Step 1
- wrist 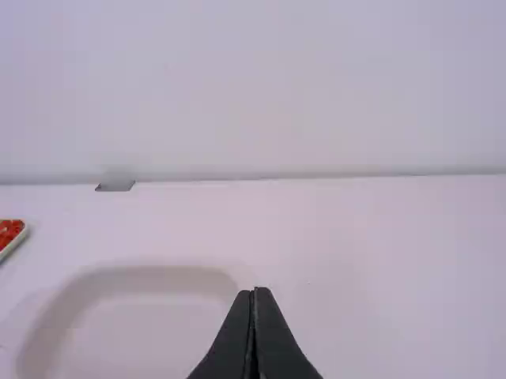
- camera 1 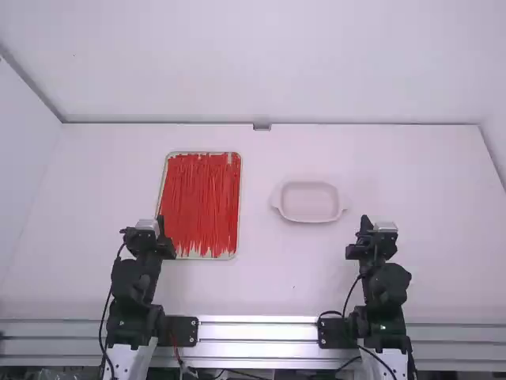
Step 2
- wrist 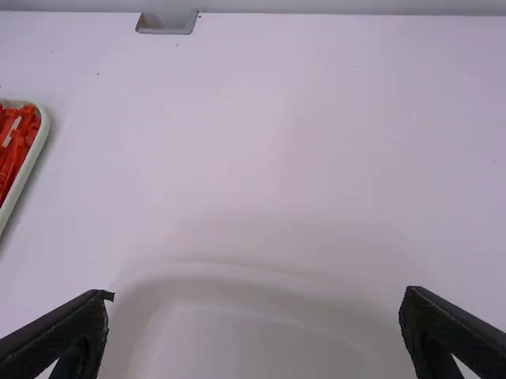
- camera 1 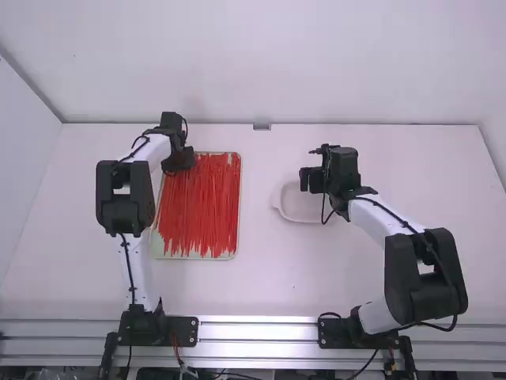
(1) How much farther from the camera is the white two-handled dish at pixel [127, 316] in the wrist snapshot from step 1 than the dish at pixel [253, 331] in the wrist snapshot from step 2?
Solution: 117 mm
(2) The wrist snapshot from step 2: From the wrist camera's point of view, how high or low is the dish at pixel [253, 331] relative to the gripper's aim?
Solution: 95 mm down
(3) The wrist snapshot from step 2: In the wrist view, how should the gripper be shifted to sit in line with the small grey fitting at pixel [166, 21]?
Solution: 99 mm to the left; 95 mm up
